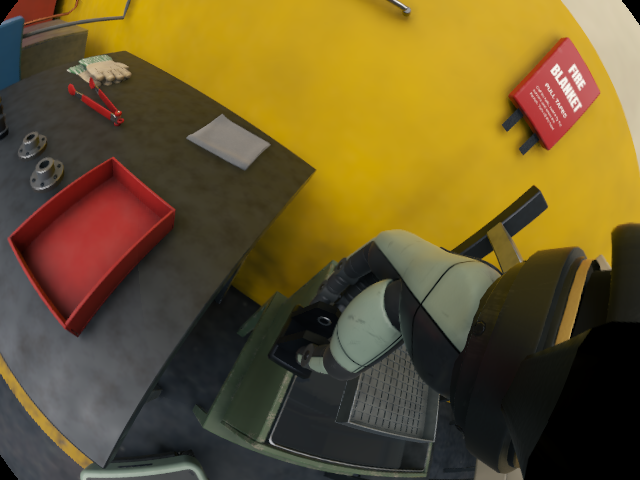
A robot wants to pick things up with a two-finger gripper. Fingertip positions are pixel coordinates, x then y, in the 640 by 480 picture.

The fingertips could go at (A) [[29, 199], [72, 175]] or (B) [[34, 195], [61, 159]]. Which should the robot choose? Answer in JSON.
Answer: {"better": "B", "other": "slips"}

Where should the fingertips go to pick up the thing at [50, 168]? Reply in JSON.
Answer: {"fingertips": [[26, 189], [69, 166]]}

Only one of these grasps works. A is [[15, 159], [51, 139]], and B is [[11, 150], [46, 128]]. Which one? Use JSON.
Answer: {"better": "A", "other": "misses"}

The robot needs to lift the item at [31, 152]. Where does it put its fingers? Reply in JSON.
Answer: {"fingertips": [[14, 159], [51, 139]]}

